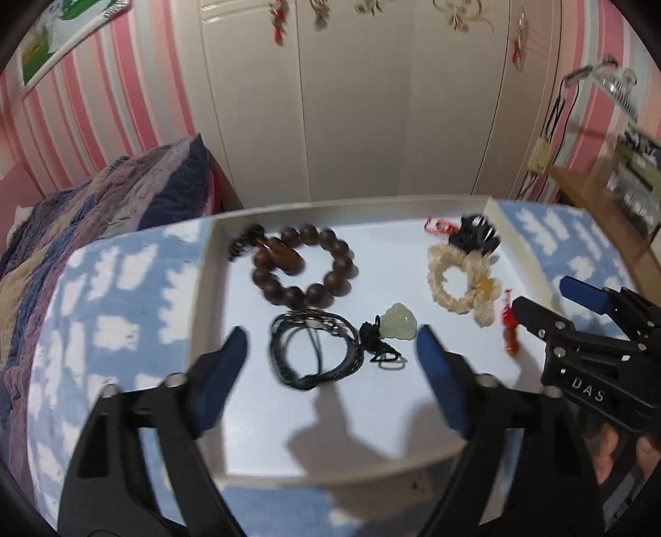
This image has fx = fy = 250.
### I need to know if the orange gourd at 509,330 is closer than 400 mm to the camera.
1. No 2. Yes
2. Yes

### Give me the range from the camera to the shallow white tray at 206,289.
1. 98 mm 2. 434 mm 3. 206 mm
3. 206 mm

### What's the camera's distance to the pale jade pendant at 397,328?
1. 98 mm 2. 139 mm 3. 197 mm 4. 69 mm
3. 197 mm

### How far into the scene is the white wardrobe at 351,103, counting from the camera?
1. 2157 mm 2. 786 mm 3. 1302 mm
2. 786 mm

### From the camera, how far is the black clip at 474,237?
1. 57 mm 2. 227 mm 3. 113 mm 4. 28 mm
2. 227 mm

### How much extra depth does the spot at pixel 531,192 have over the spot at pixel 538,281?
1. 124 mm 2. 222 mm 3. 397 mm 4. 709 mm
4. 709 mm

